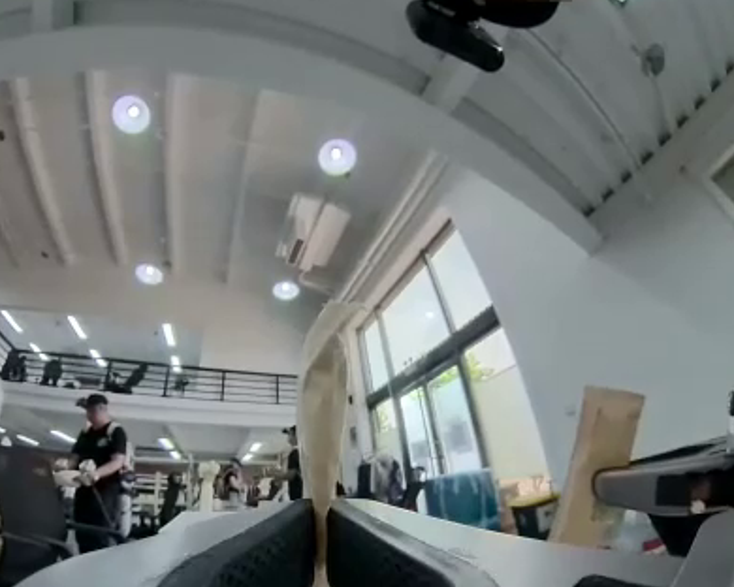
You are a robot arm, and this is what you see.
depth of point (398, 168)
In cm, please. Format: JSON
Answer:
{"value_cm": 511.0}
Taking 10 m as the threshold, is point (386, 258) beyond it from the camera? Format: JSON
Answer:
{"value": false}
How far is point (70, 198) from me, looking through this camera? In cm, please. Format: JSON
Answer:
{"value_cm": 394.9}
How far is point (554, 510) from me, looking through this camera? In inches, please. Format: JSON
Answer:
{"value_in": 70.5}
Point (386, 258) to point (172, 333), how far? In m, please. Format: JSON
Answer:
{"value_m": 4.913}
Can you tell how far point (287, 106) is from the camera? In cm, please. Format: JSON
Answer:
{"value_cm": 407.4}
